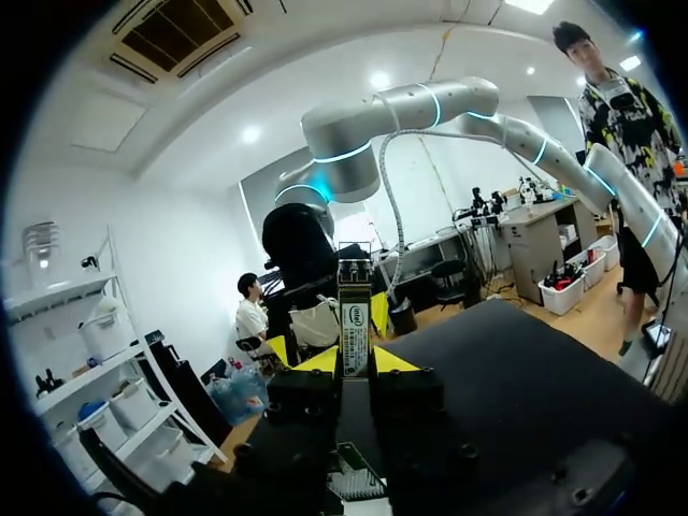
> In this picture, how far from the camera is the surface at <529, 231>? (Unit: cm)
About 137.3cm.
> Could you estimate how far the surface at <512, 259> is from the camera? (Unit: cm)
About 171.6cm.
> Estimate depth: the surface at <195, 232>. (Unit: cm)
About 226.2cm.
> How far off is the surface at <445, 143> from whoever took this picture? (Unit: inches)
About 104.5in.
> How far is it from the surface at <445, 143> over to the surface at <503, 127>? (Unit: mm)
About 2786mm.
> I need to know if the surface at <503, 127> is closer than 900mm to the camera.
Yes.
